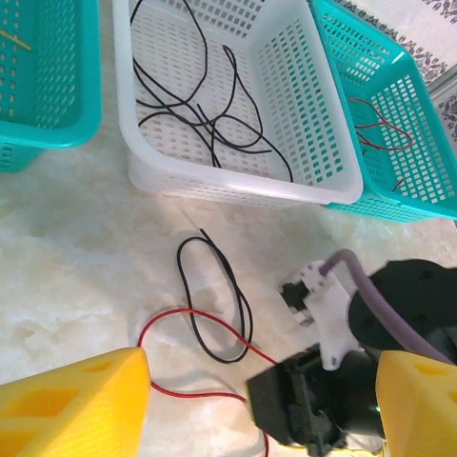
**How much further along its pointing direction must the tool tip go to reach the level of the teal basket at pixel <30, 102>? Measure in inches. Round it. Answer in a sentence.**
Counting only the direction the gripper points, the teal basket at pixel <30, 102> is ahead of the jaw tips by 11 inches.

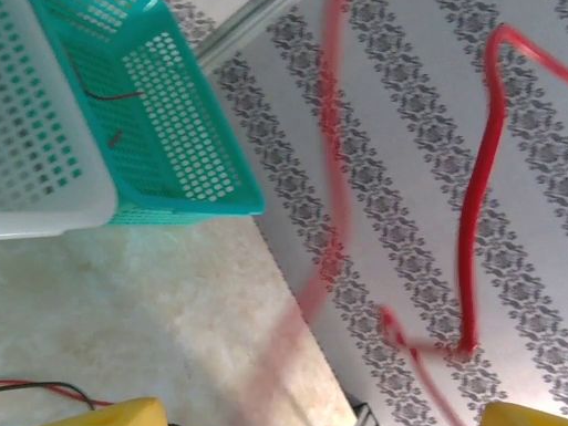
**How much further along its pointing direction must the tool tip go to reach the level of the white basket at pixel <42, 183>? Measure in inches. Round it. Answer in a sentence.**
Counting only the direction the gripper points, the white basket at pixel <42, 183> is ahead of the jaw tips by 10 inches.

